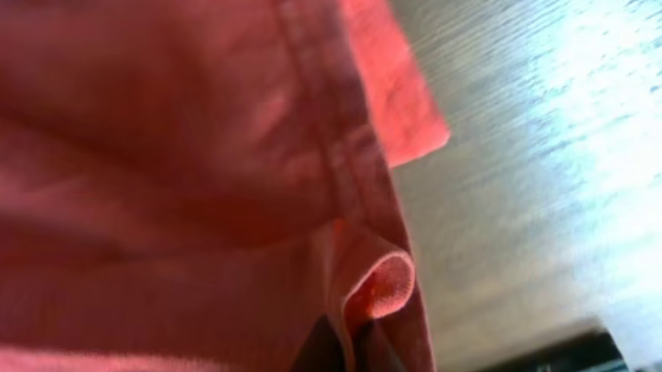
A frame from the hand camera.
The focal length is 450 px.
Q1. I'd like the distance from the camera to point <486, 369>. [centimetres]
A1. Roughly 32.4 cm.

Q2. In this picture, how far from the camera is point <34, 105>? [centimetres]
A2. About 19.2 cm from the camera.

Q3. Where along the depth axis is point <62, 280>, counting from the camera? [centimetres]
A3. Looks like 22.0 cm.

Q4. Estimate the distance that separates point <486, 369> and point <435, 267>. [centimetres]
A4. Roughly 11.8 cm in a straight line.

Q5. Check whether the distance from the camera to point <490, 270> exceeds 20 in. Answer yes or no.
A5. no

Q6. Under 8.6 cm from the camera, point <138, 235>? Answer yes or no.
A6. no

